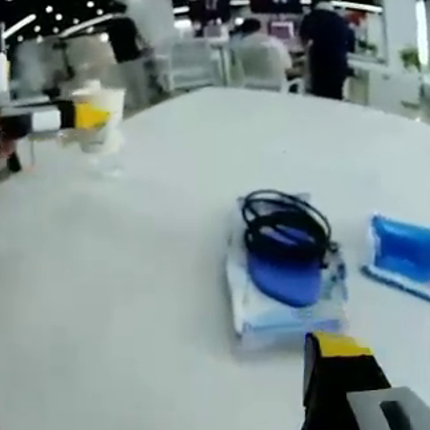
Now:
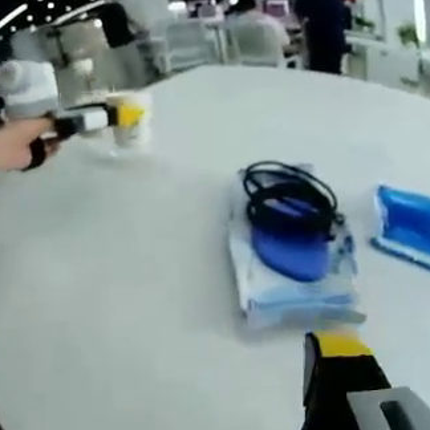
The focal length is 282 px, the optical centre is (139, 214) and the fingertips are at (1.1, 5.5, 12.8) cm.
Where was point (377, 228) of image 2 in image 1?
[369, 257]
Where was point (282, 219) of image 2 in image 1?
[277, 247]
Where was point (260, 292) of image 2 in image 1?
[255, 316]
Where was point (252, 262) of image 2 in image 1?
[248, 287]
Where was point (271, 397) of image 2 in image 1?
[265, 417]
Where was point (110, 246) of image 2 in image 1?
[108, 264]
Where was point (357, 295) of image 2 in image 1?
[347, 321]
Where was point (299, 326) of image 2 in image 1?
[291, 348]
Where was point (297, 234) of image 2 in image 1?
[292, 261]
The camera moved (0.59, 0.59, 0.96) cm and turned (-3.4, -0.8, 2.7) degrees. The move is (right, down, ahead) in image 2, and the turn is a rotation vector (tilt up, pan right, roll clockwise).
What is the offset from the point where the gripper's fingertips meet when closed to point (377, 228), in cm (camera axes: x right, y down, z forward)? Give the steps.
Match in image 1: (369, 257)
Lens distortion: too large to triangulate
Depth: about 21.2 cm
Right of the camera: about 24.3 cm
Down from the camera: about 1.5 cm
Offset = (right, down, depth) - fingertips = (24.3, 1.5, 21.2) - (1.1, 5.5, 12.8) = (23.2, -4.0, 8.4) cm
Is that point where the fingertips would close? no
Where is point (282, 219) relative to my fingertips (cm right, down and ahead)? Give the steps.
Match in image 1: (277, 247)
Lens distortion: too large to triangulate
Depth: about 24.2 cm
Right of the camera: about 13.4 cm
Down from the camera: about 0.5 cm
Offset = (right, down, depth) - fingertips = (13.4, 0.5, 24.2) - (1.1, 5.5, 12.8) = (12.3, -5.0, 11.4) cm
Is that point where the fingertips would close? no
